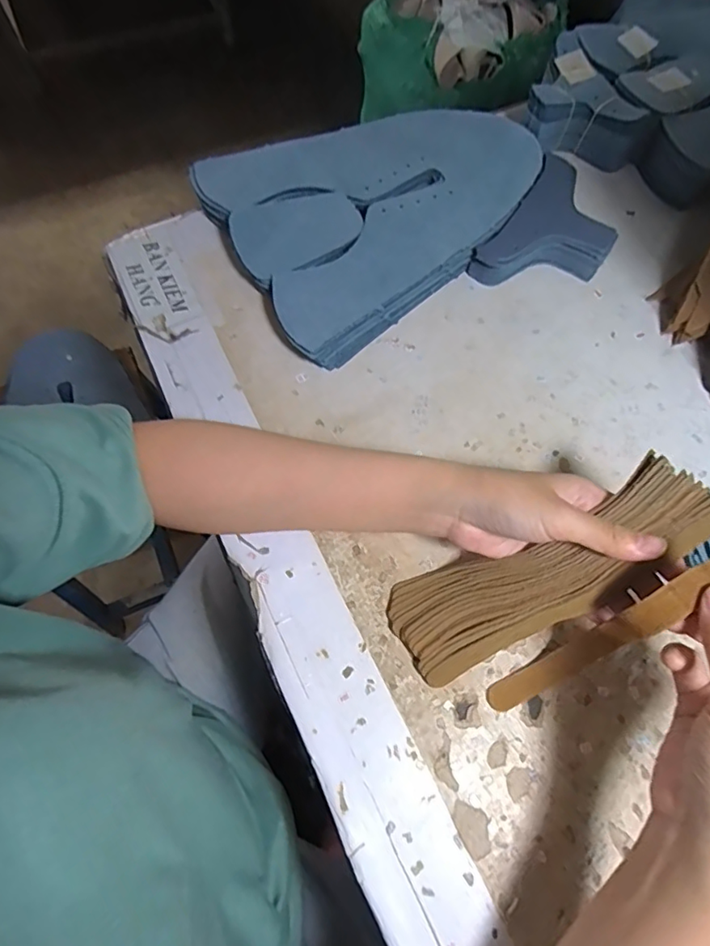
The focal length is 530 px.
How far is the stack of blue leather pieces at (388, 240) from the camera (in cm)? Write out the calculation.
Edges: (275, 317), (540, 145)
Actual size ≈ 27.9 cm
Size in pixels = √((540 − 275)² + (317 − 145)²) = 316 px
Depth = focal length × actual size ÷ size in pixels = 530 × 27.9 ÷ 316 = 46.8 cm
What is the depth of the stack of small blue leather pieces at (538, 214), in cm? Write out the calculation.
Edges: (570, 164), (482, 284)
Actual size ≈ 13.0 cm
Size in pixels = √((570 − 482)² + (284 − 164)²) = 149 px
Depth = focal length × actual size ÷ size in pixels = 530 × 13.0 ÷ 149 = 46.2 cm
